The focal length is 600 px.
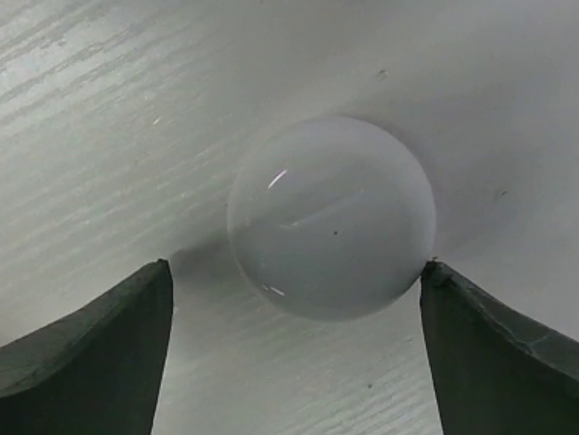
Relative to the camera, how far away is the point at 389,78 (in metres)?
0.146

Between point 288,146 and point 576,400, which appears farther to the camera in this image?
point 288,146

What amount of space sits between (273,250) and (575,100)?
8.5cm

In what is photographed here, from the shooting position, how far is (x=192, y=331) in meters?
0.160

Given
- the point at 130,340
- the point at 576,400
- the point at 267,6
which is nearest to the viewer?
the point at 576,400

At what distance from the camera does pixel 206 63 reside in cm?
14.4

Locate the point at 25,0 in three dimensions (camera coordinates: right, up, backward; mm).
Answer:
(-62, 51, -140)

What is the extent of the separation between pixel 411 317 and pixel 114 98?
9.5 centimetres

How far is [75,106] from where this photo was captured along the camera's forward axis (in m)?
0.146

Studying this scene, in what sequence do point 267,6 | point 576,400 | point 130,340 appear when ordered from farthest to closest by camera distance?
1. point 267,6
2. point 130,340
3. point 576,400

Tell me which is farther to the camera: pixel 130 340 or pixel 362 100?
pixel 362 100

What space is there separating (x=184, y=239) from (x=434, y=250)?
0.213 feet

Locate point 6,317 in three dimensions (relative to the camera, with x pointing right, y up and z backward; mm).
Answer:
(-74, -26, -158)

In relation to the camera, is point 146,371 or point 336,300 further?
point 336,300

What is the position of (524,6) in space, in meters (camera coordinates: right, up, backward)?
(0.057, 0.051, -0.142)

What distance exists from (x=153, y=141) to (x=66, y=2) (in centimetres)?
3.8

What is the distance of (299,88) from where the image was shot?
14.6 centimetres

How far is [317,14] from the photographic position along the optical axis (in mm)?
142

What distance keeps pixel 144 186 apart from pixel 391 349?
0.258 ft

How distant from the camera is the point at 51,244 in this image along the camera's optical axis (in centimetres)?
15.4

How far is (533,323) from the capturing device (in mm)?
102

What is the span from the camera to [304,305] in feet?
0.522

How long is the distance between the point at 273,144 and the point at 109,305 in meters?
0.059
